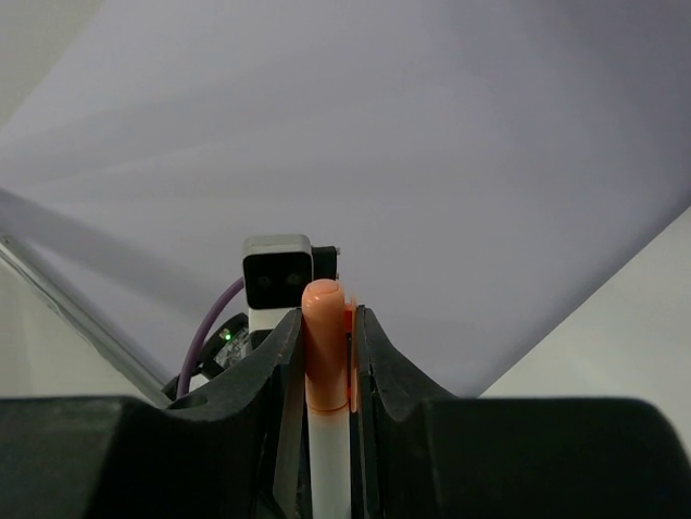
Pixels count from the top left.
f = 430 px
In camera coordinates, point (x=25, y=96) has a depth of 70.0 centimeters.
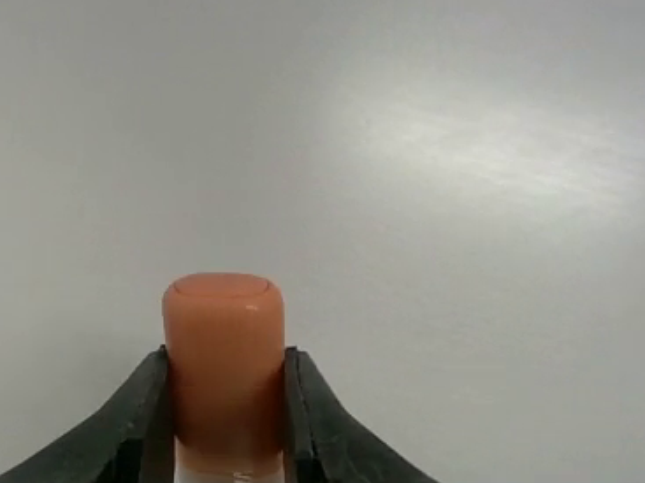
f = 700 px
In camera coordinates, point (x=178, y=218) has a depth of 25.7 centimeters.
